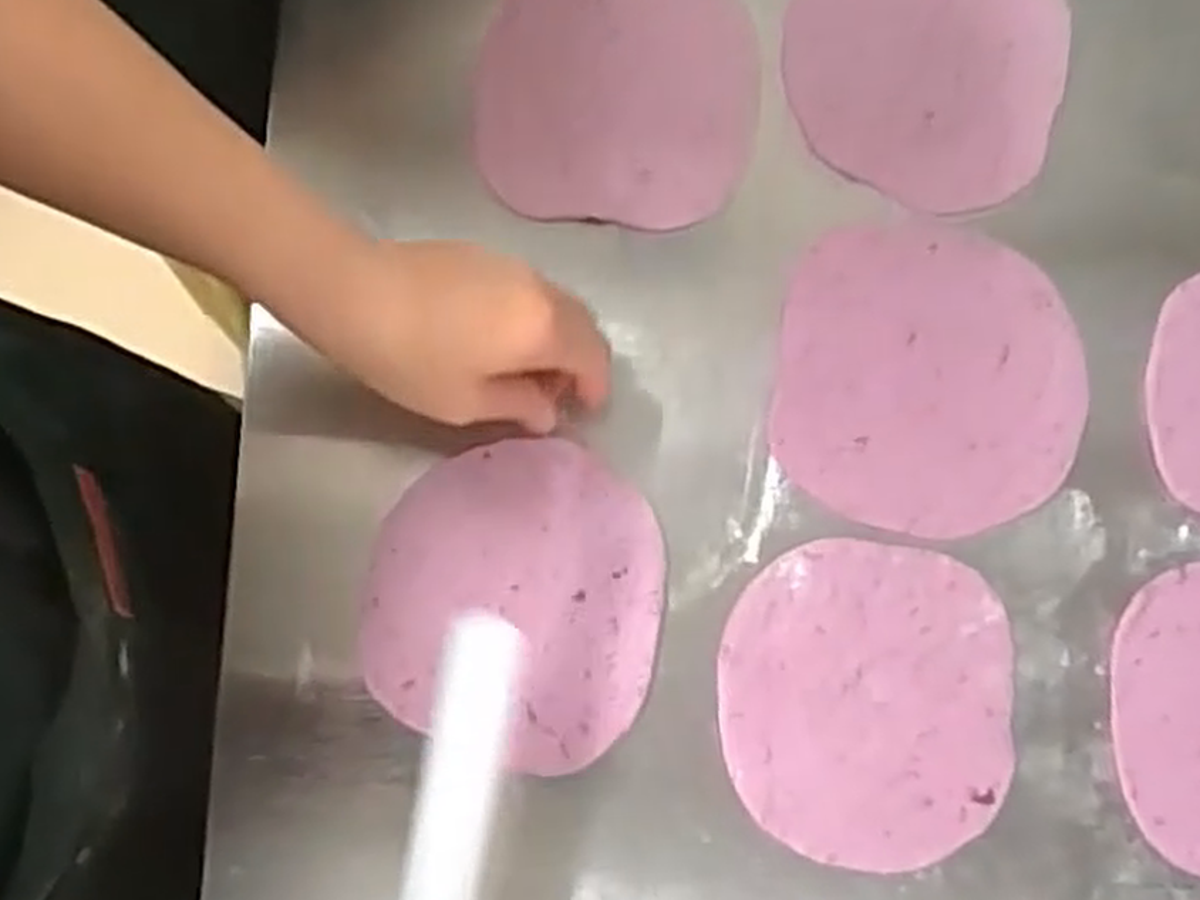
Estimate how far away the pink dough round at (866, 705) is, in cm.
48.5
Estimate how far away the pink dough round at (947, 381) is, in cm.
51.7
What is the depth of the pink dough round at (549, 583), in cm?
49.0
